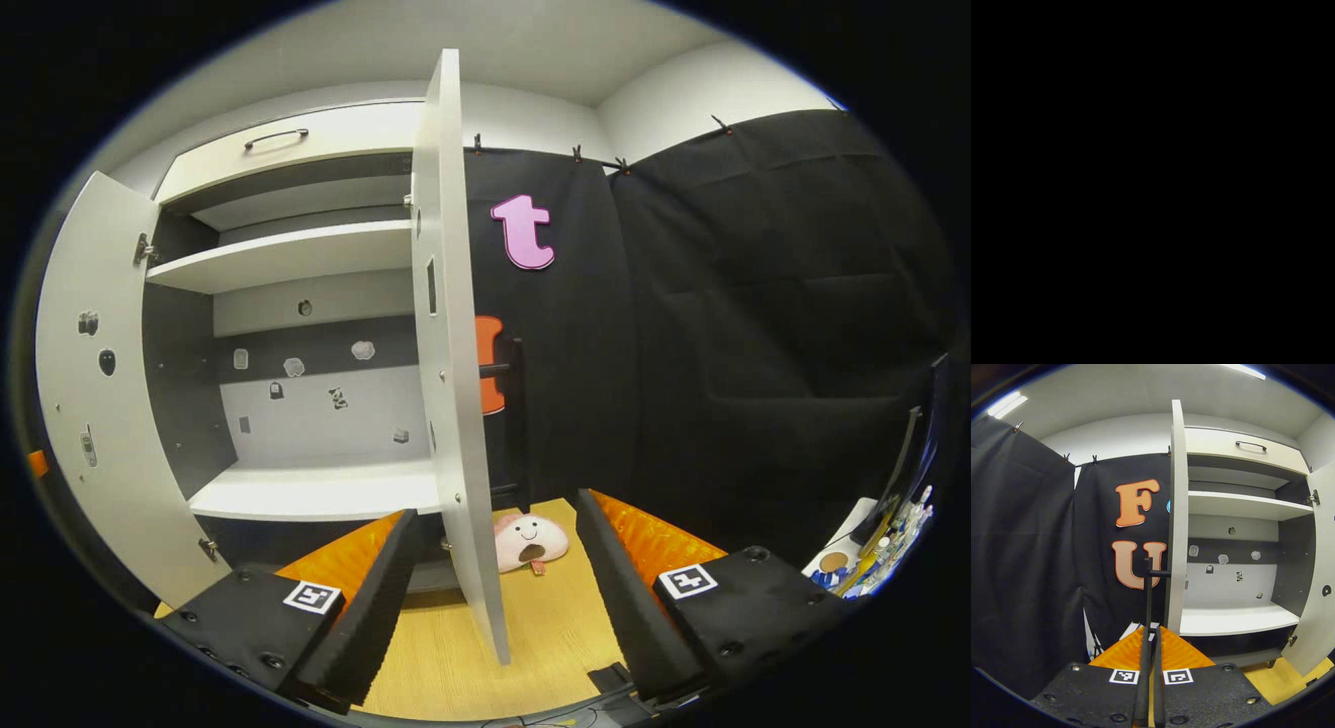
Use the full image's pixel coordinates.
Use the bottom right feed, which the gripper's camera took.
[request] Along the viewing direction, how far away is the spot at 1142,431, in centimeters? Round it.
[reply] 116 centimeters
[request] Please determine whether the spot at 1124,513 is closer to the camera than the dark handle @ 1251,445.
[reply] No
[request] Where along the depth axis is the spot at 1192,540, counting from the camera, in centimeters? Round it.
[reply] 70 centimeters
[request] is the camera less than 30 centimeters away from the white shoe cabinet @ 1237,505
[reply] No
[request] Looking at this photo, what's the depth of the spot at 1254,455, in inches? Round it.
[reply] 15 inches
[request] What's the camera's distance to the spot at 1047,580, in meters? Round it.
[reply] 0.69 meters
